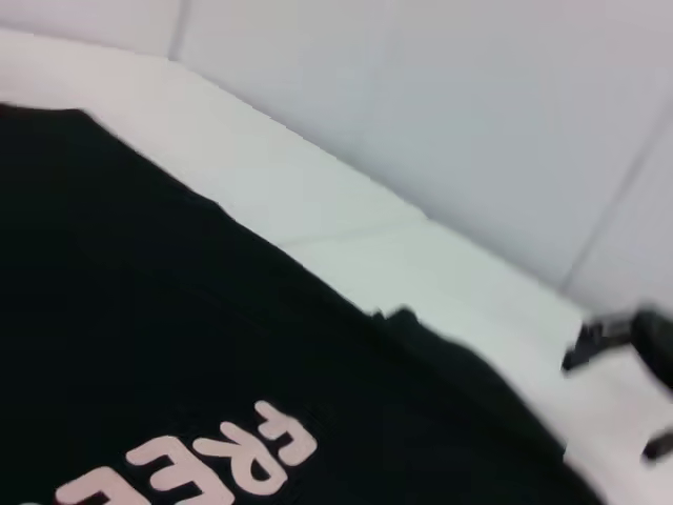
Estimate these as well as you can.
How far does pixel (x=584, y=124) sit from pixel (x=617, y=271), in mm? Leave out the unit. 189
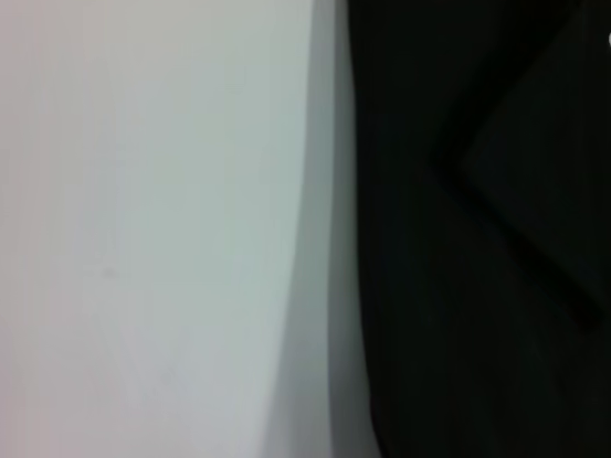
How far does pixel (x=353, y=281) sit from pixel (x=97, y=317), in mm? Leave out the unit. 75
